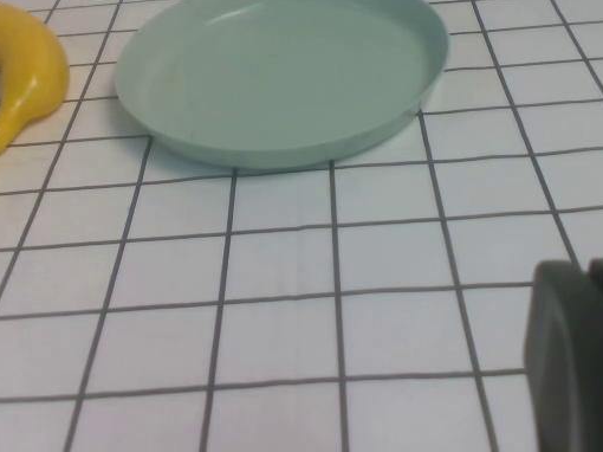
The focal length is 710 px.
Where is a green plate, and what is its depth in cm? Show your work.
Pixel: (285, 70)
Edge pixels: (116, 71), (440, 71)
Apparent size = 440 - 116 = 324 px
Physical size: about 18.0 cm
Depth = focal length * physical size / apparent size = 710 * 18.0 / 324 = 39.4 cm
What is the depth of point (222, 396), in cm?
25.4
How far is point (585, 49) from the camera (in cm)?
42.3
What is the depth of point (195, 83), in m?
0.409
